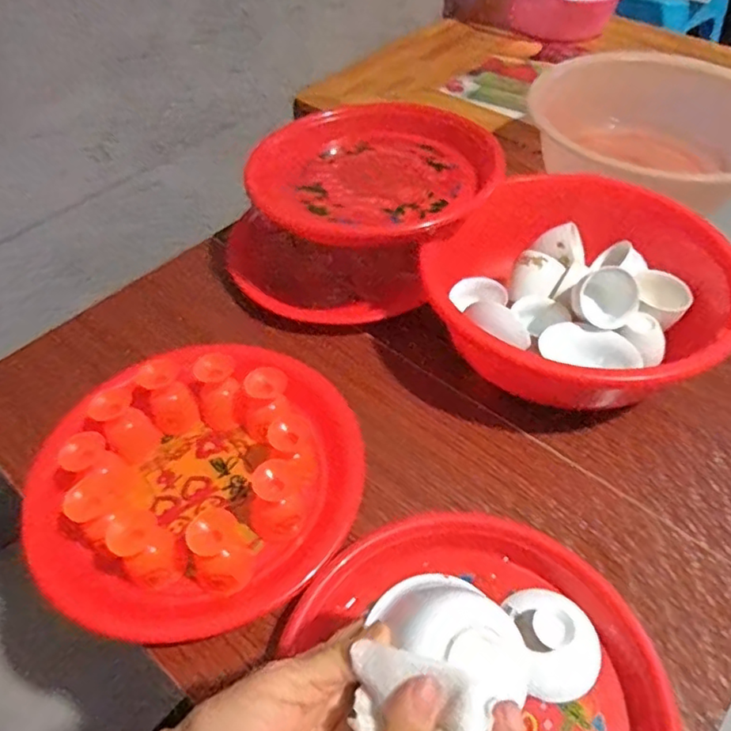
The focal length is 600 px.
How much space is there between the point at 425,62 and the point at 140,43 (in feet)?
1.746

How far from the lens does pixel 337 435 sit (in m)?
0.479

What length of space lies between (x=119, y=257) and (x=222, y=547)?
672mm

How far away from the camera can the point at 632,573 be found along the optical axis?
1.457ft

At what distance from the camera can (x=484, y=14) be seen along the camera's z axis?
4.288ft

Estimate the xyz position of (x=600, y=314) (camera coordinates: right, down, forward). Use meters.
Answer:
(0.217, -0.047, 0.552)

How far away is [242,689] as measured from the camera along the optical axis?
0.261 meters

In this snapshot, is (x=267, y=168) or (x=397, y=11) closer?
(x=267, y=168)

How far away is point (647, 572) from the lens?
44.3 cm

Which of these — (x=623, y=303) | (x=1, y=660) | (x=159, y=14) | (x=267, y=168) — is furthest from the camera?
(x=1, y=660)

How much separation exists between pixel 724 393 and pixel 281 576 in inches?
16.13

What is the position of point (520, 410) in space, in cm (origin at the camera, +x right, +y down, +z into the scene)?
(14.3, 4.2, 55.1)

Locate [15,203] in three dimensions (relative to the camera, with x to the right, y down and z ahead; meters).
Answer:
(-0.459, -0.212, 0.783)

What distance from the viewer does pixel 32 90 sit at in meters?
0.746

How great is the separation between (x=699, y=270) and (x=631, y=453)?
22.8 centimetres

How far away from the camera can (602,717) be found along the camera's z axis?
14.84 inches

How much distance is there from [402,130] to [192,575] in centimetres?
51.1

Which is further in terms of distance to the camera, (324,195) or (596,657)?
(324,195)

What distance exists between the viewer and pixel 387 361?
57.7cm

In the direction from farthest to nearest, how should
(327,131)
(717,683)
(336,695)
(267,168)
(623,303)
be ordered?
(327,131)
(267,168)
(623,303)
(717,683)
(336,695)

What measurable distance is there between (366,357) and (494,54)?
2.839 ft

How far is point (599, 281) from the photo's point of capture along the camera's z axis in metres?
0.561

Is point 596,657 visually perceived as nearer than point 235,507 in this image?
Yes
